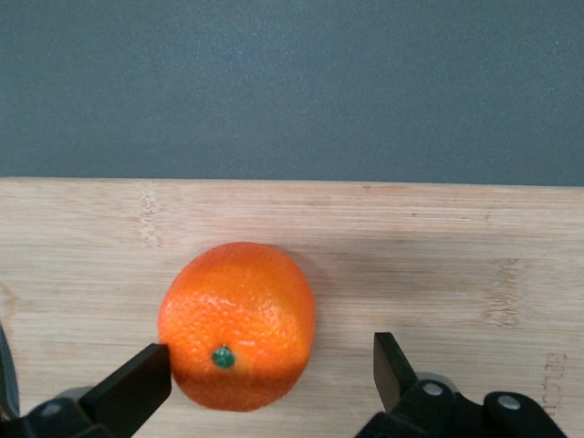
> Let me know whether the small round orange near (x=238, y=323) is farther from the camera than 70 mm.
yes
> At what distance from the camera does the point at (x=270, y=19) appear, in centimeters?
Close to 17.6 cm.
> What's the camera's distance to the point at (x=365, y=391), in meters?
I'd estimate 0.192 m.
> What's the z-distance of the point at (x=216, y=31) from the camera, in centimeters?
It's 17.8 cm away.
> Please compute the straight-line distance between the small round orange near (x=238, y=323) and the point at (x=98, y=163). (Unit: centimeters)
The distance is about 12.7 cm.
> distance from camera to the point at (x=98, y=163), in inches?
The depth is 7.6 in.
